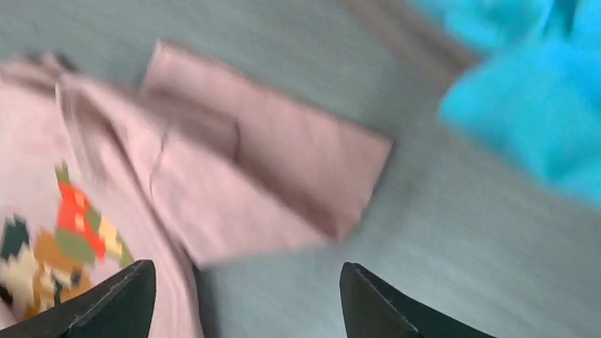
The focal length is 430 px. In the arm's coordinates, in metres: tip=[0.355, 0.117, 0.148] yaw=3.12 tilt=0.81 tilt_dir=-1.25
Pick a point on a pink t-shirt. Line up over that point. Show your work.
Pink t-shirt: pixel (56, 177)
Where the gripper would land: (311, 227)
Error right in the picture ~ -0.192 m
Error up in the picture ~ 0.027 m
Picture right, in the arm's axes = (cos(yaw), sin(yaw)) = (cos(3.12), sin(3.12)) = (-1.000, 0.022)
Picture up, in the arm's axes = (-sin(yaw), cos(yaw)) = (-0.022, -1.000)
Move = error right * picture right + error up * picture up = -0.192 * (-1.000, 0.022) + 0.027 * (-0.022, -1.000) = (0.191, -0.031) m
Goal = tip + move = (0.355, 0.117) + (0.191, -0.031) = (0.546, 0.086) m
Length of the move = sqrt(0.191**2 + (-0.031)**2) = 0.193 m
Lined up to begin with (within 0.02 m)? 0.193 >= 0.02, so no
